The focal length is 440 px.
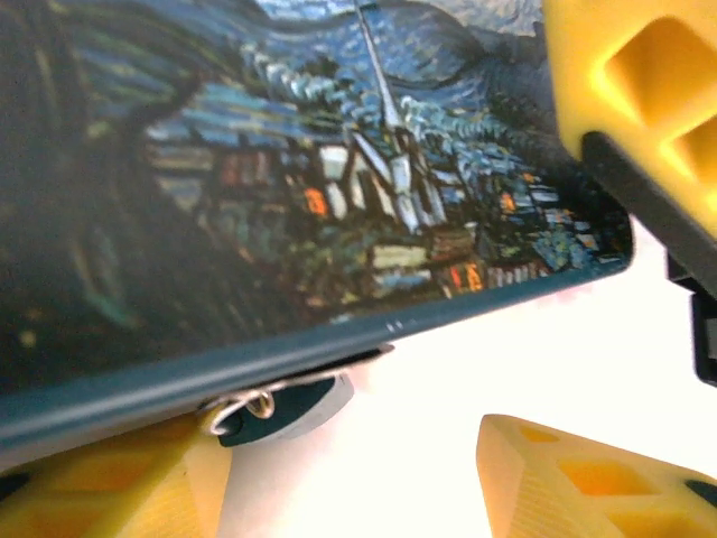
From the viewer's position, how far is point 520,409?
0.581 ft

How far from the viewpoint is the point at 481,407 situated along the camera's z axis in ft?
0.536

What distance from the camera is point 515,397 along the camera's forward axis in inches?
7.01

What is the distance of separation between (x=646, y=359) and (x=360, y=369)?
225 mm

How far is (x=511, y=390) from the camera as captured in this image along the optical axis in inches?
6.98

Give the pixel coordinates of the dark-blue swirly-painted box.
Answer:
(336, 179)

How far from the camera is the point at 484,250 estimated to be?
2.41 inches

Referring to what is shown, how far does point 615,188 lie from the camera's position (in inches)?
2.48

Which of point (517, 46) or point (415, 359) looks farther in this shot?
point (415, 359)

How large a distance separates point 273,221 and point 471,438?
138 mm

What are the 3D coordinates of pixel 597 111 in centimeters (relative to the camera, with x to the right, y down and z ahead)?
(3.2, -2.1, 5.7)

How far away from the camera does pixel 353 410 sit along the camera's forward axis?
0.423ft

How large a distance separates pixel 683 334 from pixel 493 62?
0.346 meters

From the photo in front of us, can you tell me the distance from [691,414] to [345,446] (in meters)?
0.284

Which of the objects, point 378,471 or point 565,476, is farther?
point 378,471

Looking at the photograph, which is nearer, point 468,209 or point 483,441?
point 468,209

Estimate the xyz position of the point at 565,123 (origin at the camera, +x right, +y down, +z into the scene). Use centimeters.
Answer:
(3.0, -2.1, 6.1)

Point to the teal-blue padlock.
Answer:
[295, 400]

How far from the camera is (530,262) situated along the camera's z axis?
67mm
